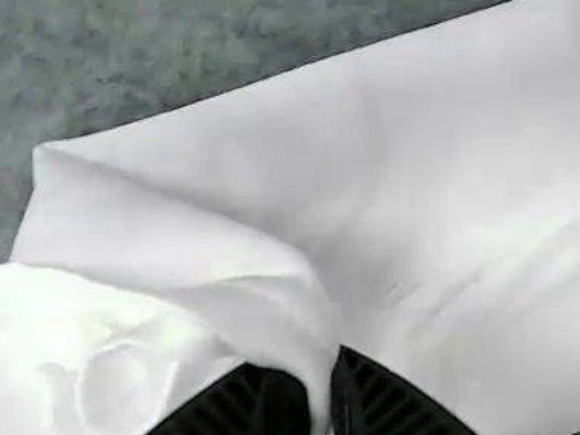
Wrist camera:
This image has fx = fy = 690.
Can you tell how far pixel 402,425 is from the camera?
Roughly 0.103 m.
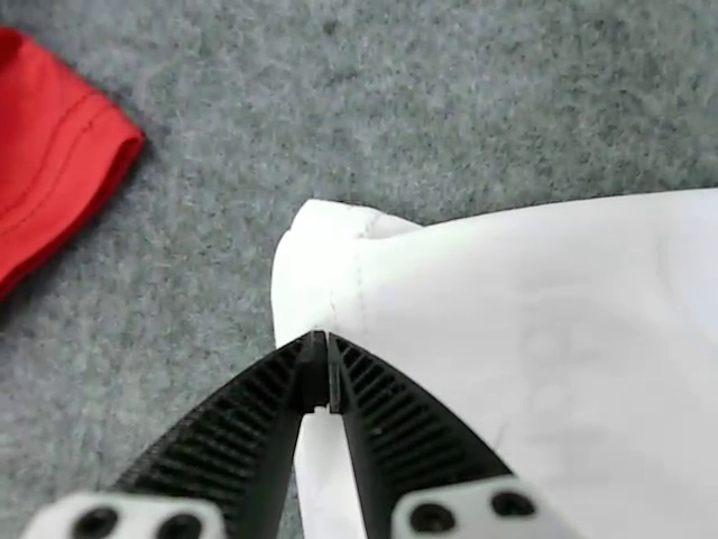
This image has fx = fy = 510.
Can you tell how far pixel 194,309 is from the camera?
Roughly 0.140 m.
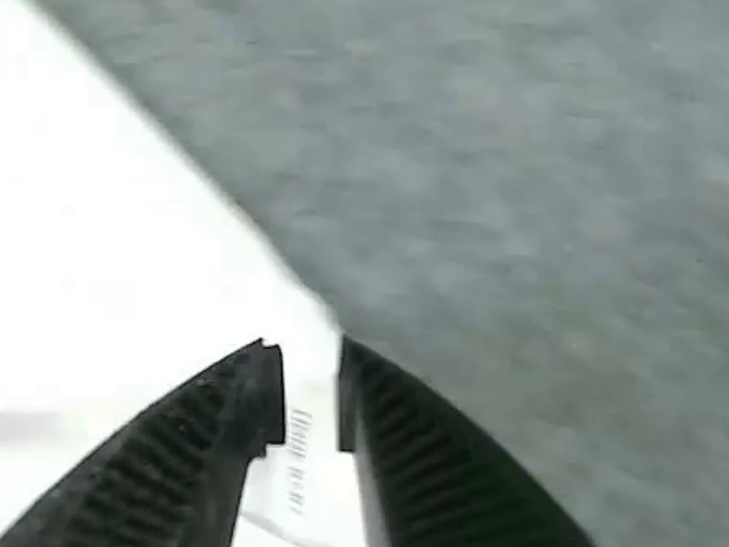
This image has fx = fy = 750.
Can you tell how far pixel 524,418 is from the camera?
Roughly 0.228 m.
